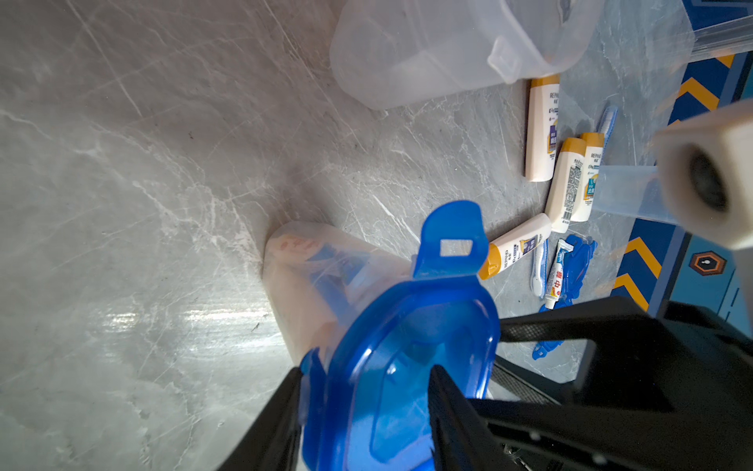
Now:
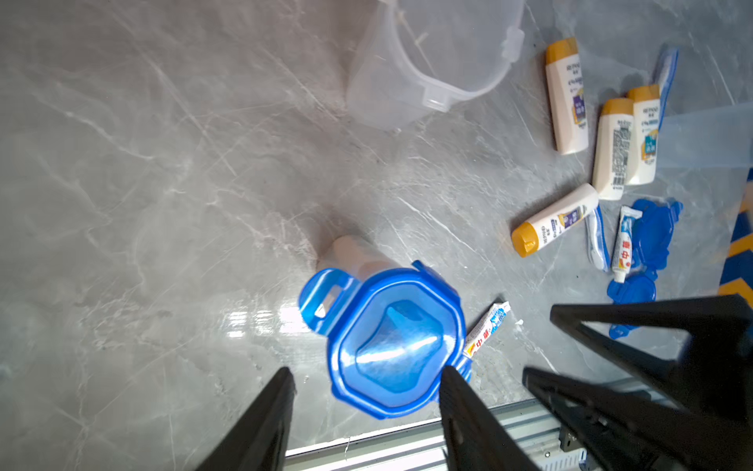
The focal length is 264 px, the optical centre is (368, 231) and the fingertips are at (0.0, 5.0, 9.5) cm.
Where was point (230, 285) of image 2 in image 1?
[107, 290]
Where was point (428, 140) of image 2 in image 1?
[415, 135]
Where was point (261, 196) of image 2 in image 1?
[182, 158]
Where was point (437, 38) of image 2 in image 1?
out of view
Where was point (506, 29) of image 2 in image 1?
out of view
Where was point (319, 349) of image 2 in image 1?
[246, 383]
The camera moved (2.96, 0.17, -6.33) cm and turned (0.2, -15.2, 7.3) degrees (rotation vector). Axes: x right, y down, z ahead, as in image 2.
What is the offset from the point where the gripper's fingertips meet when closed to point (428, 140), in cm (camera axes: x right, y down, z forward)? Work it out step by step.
In image 1: (415, 135)
Lens distortion: small
Corrected for the turn = (415, 135) rotated by (-0.2, 15.2, -7.3) degrees = (478, 118)
Shift in x = 478 - 428 = 50 px
Pixels from centre = 478 - 368 = 110 px
Depth = (focal length × move right - pixels from centre × move ahead) / shift = (264 × 2.96 - 110 × (-6.33)) / 50 = (781.44 - (-696.3)) / 50 = 1477.74 / 50 = 29.6 cm
Right of the camera ≈ 6.8 cm
Down from the camera ≈ -9.5 cm
From the fingertips = (right, down, depth) - fingertips = (6.8, -9.5, 29.6) - (0.0, 5.0, 9.5) = (6.8, -14.5, 20.1) cm
If I closed now, would that point be between the fingertips? no
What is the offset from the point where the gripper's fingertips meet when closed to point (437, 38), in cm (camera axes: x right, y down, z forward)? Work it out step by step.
In image 1: out of view, so can't triangulate
Depth ≈ 18.7 cm
Right of the camera ≈ 4.9 cm
Down from the camera ≈ -12.8 cm
From the fingertips = (right, down, depth) - fingertips = (4.9, -12.8, 18.7) - (0.0, 5.0, 9.5) = (4.9, -17.8, 9.2) cm
If I closed now, would that point be between the fingertips? no
